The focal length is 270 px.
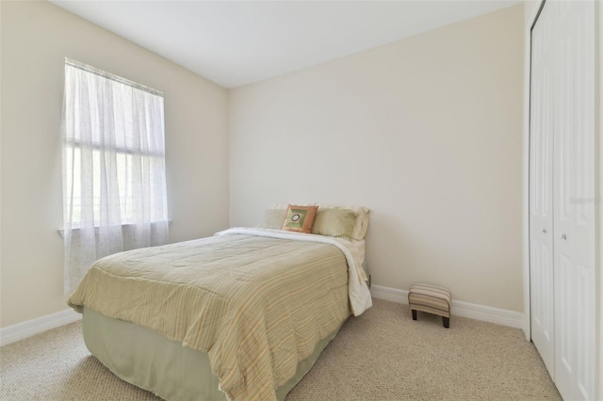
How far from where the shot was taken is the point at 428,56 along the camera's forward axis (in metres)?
2.58

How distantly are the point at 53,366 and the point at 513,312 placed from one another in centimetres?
339

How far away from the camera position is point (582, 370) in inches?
45.8

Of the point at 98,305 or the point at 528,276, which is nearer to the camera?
the point at 98,305

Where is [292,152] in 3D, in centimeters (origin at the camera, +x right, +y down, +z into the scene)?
(-11, -62, 340)

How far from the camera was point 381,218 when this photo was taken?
2816 millimetres

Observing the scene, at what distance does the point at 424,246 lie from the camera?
8.54ft

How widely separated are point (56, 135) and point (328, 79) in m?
2.70

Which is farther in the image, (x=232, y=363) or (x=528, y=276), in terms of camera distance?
(x=528, y=276)

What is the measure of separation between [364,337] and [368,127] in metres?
2.04

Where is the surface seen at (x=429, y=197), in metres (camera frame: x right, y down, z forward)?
(1.24, -0.03, 2.57)

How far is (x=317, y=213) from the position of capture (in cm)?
286

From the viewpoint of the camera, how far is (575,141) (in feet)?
4.16

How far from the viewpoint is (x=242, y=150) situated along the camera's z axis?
12.6 ft

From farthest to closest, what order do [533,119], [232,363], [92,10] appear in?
[92,10], [533,119], [232,363]

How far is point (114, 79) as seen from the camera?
8.47 feet

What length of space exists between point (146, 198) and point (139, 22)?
1674mm

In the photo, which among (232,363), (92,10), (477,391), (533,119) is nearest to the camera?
(232,363)

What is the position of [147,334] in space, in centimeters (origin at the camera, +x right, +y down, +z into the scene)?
(-82, 71, 141)

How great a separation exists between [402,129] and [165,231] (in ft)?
9.13

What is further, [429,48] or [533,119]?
[429,48]

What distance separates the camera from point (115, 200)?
2551mm

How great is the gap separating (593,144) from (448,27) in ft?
6.48
